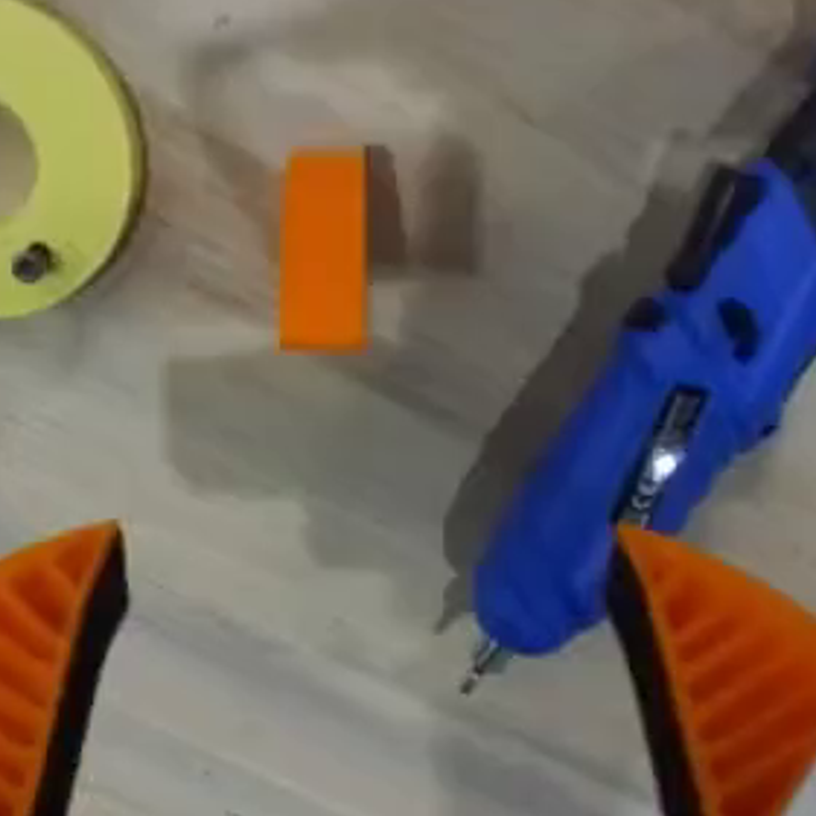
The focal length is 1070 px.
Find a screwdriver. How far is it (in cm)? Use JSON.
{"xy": [721, 351], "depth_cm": 28.9}
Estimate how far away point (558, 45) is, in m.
0.299
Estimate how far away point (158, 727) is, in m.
0.383
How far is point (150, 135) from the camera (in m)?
0.308
